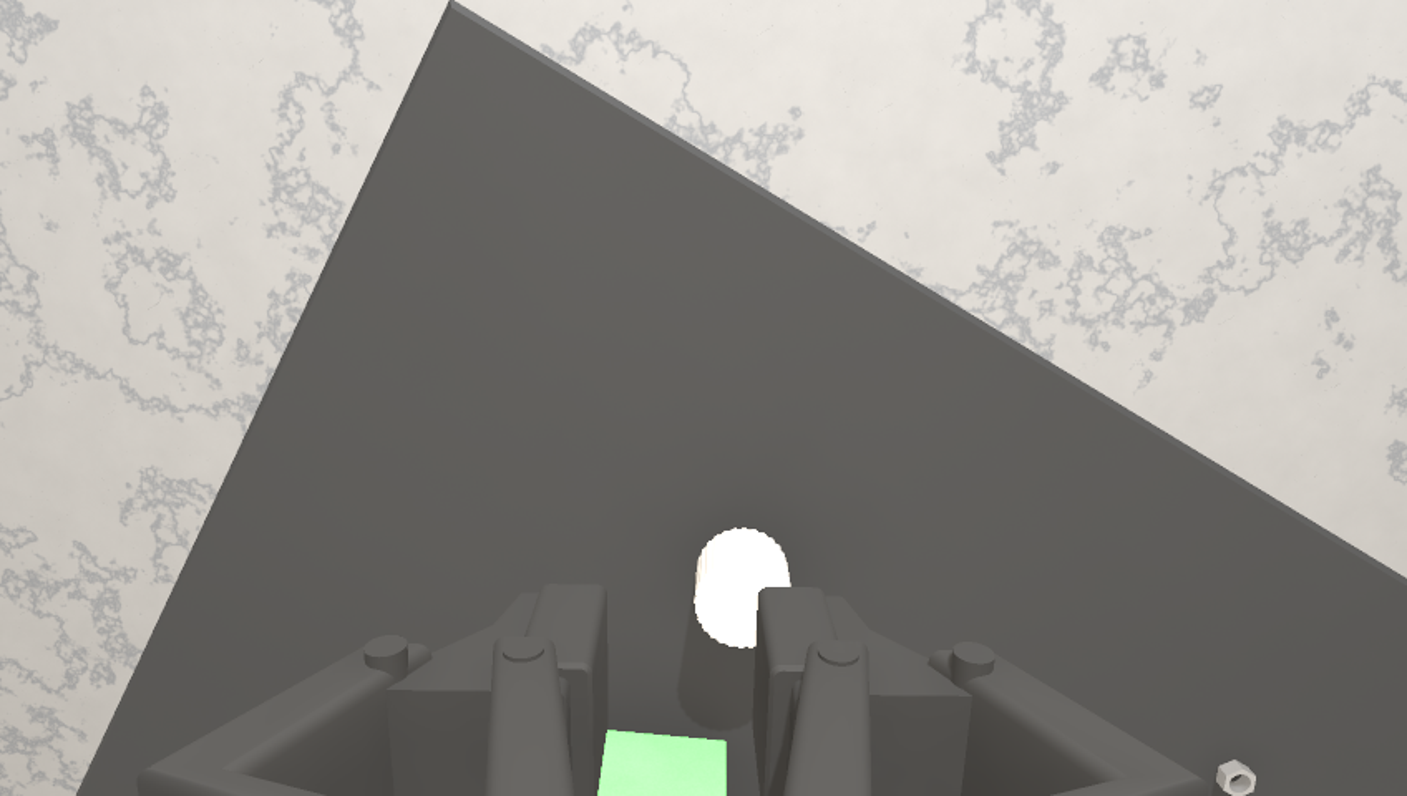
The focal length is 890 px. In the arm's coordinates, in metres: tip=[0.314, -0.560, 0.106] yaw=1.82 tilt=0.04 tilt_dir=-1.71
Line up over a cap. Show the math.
Cap: pixel (737, 582)
Spot straight below the gripper: (705, 388)
Gap right in the picture ≈ 0.012 m
Gap up in the picture ≈ -0.051 m
Picture right, in the arm's axes = (cos(yaw), sin(yaw)) = (cos(1.82), sin(1.82)) = (-0.247, 0.969)
Picture up, in the arm's axes = (-sin(yaw), cos(yaw)) = (-0.969, -0.247)
Move = gap right × picture right + gap up × picture up = 0.012 × (-0.247, 0.969) + (-0.051) × (-0.969, -0.247) = (0.046, 0.024) m
New position = tip + move = (0.314, -0.560) + (0.046, 0.024) = (0.360, -0.536) m
Length of the move = √(0.046² + 0.024²) = 0.052 m
Lined up to begin with (within 0.02 m)? 0.052 ≥ 0.02, so no
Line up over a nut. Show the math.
Nut: pixel (1241, 783)
Spot straight below the gripper: (705, 388)
Gap right in the picture ≈ 0.180 m
Gap up in the picture ≈ -0.128 m
Picture right, in the arm's axes = (cos(yaw), sin(yaw)) = (cos(1.82), sin(1.82)) = (-0.247, 0.969)
Picture up, in the arm's axes = (-sin(yaw), cos(yaw)) = (-0.969, -0.247)
Move = gap right × picture right + gap up × picture up = 0.180 × (-0.247, 0.969) + (-0.128) × (-0.969, -0.247) = (0.080, 0.206) m
New position = tip + move = (0.314, -0.560) + (0.080, 0.206) = (0.394, -0.354) m
Length of the move = √(0.080² + 0.206²) = 0.221 m
Lined up to begin with (within 0.02 m)? 0.221 ≥ 0.02, so no
